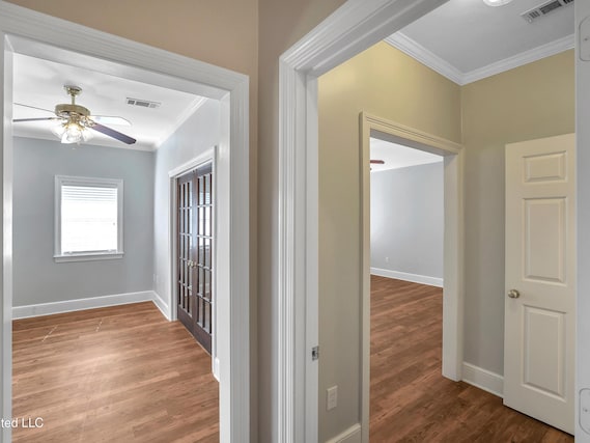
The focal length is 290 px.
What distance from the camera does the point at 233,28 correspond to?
137 centimetres

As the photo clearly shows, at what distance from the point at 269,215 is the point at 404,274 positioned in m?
6.51

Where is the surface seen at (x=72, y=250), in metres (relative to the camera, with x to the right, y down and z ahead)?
(-3.46, 0.45, 4.42)

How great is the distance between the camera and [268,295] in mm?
1353

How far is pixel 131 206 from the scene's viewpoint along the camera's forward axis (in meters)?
4.85

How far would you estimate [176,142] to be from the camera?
3842 mm

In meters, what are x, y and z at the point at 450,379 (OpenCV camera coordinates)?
(1.42, 1.44, 2.74)

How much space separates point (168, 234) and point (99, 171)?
168 cm

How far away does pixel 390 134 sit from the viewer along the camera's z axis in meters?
2.08

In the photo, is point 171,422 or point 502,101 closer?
point 171,422

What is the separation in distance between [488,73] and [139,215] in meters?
5.05

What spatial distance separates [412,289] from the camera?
618cm

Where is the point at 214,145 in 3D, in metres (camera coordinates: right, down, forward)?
(-0.78, -0.73, 2.79)

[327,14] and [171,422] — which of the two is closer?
[327,14]

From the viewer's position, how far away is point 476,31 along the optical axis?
2061 mm

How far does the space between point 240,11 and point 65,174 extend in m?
4.36

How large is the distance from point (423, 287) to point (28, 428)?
6344 mm

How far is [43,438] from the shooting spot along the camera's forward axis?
1.88 m

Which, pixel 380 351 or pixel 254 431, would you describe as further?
pixel 380 351

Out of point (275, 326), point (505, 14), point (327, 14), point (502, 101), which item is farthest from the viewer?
point (502, 101)

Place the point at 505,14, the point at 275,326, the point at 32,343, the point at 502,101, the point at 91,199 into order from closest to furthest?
1. the point at 275,326
2. the point at 505,14
3. the point at 502,101
4. the point at 32,343
5. the point at 91,199

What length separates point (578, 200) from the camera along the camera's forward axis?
0.59 metres

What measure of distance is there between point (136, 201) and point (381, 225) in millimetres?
5702
